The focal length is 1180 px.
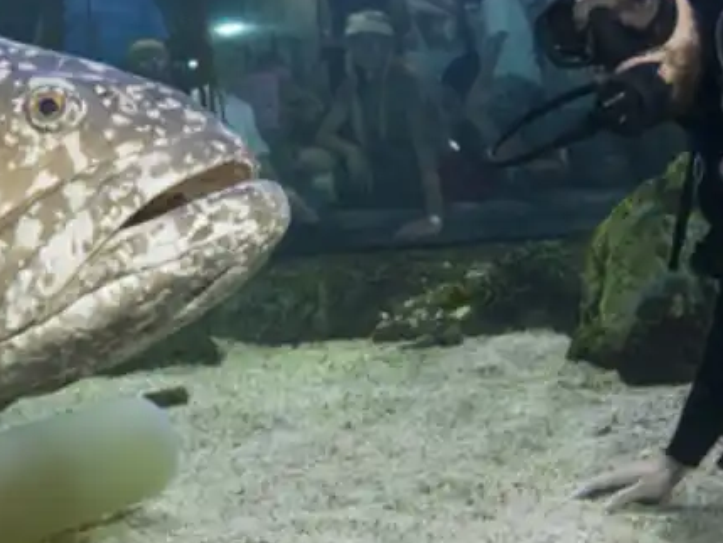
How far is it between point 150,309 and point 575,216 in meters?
6.88

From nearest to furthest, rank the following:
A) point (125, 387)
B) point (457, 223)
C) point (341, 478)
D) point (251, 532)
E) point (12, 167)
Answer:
point (12, 167) < point (251, 532) < point (341, 478) < point (125, 387) < point (457, 223)

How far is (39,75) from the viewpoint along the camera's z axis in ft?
6.66

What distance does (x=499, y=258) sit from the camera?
8109 mm

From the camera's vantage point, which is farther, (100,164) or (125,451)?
(125,451)

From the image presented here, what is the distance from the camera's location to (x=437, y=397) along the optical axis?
5.81m

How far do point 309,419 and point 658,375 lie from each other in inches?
68.9

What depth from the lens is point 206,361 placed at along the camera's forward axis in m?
7.31

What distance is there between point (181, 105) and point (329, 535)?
1.92m

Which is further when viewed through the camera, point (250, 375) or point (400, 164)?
point (400, 164)

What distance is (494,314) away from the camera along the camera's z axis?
771cm

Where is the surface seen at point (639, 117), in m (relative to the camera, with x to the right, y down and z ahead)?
(0.70, -0.39, 3.12)

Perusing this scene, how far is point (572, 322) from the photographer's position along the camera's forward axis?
763 cm

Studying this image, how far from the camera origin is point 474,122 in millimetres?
9227

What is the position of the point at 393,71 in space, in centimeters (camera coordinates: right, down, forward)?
(24, -157, 937)

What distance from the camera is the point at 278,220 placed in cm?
196

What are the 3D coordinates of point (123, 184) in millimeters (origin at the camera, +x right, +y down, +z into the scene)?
(-393, -144, 1922)

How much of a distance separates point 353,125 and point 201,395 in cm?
341

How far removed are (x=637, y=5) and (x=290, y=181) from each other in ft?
19.1

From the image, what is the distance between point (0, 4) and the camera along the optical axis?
922 cm

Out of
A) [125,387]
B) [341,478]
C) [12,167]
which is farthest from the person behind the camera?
[125,387]

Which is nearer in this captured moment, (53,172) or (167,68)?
(53,172)

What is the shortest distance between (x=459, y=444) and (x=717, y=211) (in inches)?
68.4
